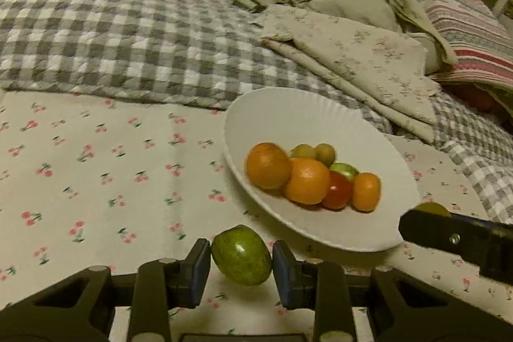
Question: When the green fruit @ (240, 252) is pulled away from the red tomato @ (340, 192), which side of the green fruit @ (240, 252) goes last, right or left?
Answer: right

Question: If the image were flipped vertically, which would be further left, the green fruit @ (240, 252) or the red tomato @ (340, 192)?
Answer: the green fruit

Question: If the robot shifts sideways to the camera's left, does it go toward or away from the striped cushion @ (490, 60)?
Answer: away from

